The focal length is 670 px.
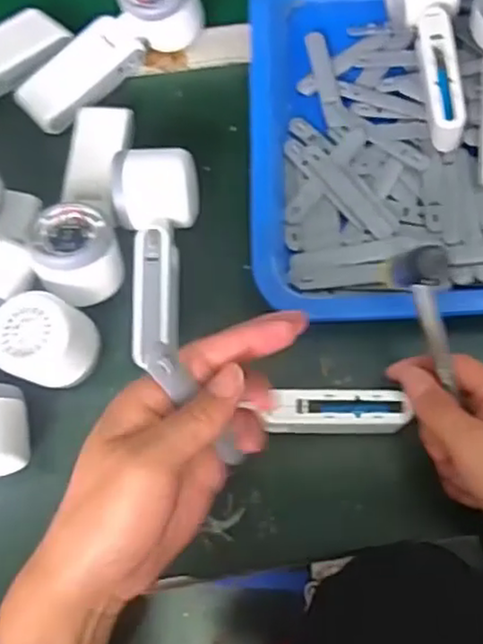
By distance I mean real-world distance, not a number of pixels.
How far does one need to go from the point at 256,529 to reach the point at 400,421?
0.125 m

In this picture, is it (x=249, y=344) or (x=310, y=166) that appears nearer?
(x=249, y=344)

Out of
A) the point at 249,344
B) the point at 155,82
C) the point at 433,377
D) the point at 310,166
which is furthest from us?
the point at 155,82

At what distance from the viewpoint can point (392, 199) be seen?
52.1 cm

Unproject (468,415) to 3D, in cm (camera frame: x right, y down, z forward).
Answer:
(14.1, 5.8, 39.8)

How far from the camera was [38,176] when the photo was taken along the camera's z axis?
1.962 feet

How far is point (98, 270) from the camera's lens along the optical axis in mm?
502

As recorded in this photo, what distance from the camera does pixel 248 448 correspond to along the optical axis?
0.336 metres

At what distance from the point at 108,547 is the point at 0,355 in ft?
0.689

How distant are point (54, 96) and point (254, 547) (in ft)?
1.258

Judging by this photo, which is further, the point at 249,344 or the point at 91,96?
the point at 91,96

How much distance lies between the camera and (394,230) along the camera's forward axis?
504 millimetres

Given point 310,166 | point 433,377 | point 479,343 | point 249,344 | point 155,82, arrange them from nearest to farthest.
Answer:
point 249,344 → point 433,377 → point 479,343 → point 310,166 → point 155,82

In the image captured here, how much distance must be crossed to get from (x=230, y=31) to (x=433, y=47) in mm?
185

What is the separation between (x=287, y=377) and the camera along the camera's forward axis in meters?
0.489

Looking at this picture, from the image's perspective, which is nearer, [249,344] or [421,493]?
[249,344]

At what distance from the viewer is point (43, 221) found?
19.39 inches

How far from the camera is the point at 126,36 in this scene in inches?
22.17

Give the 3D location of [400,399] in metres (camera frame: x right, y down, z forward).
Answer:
(0.107, 0.052, 0.435)

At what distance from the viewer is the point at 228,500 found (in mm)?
465

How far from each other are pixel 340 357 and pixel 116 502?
0.248 m

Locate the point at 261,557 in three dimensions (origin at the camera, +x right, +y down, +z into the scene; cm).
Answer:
(1.4, 16.2, 45.5)

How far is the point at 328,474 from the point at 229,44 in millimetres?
375
